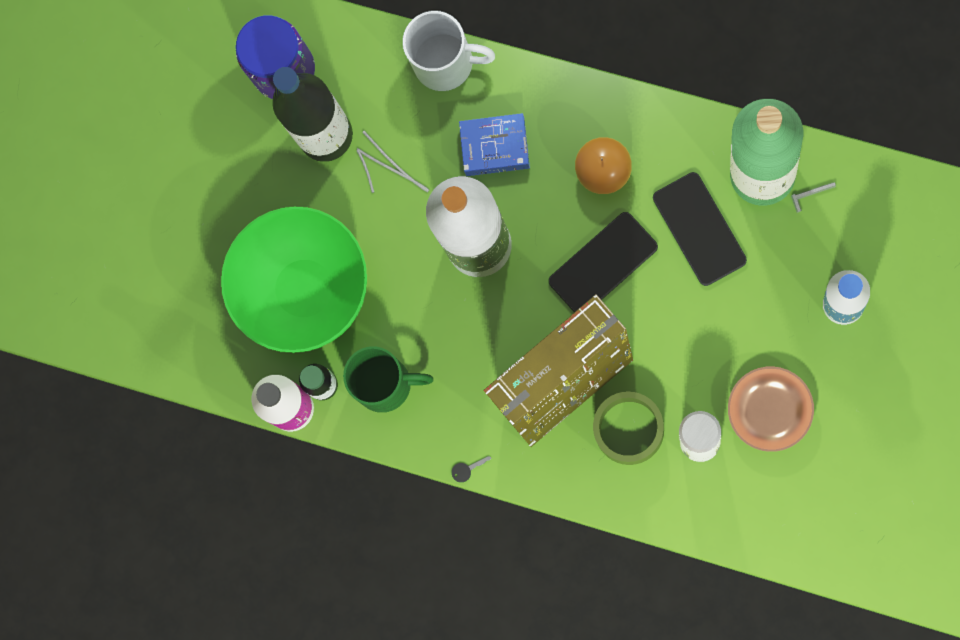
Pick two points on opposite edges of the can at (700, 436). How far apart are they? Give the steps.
Real size ≈ 5.1 cm
Edge pixels: (679, 436), (720, 436)
Size in pixels = 720 - 679 = 41 px
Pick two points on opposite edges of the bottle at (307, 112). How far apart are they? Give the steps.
Real size ≈ 7.2 cm
Edge pixels: (287, 129), (331, 95)
Size in pixels = √((331 - 287)² + (129 - 95)²) = 56 px
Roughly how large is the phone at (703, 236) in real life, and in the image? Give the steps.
Real size ≈ 14.4 cm
Edge pixels: (673, 182), (726, 275)
Size in pixels = √((726 - 673)² + (275 - 182)²) = 107 px
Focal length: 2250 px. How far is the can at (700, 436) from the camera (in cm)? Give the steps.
Distance from the camera = focal length × real size / size in pixels = 2250 × 5.1 / 41 = 279.9 cm
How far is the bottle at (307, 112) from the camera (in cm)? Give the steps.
Distance from the camera = focal length × real size / size in pixels = 2250 × 7.2 / 56 = 289.3 cm
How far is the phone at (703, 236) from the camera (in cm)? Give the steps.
Distance from the camera = focal length × real size / size in pixels = 2250 × 14.4 / 107 = 302.8 cm
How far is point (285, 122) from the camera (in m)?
2.891
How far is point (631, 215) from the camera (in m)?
3.017
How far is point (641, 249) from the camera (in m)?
3.008
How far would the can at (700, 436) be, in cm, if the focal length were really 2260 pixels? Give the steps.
Distance from the camera = focal length × real size / size in pixels = 2260 × 5.1 / 41 = 281.1 cm
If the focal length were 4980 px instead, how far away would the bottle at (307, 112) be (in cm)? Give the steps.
Distance from the camera = focal length × real size / size in pixels = 4980 × 7.2 / 56 = 640.3 cm
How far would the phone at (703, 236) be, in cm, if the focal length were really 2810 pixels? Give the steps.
Distance from the camera = focal length × real size / size in pixels = 2810 × 14.4 / 107 = 378.2 cm
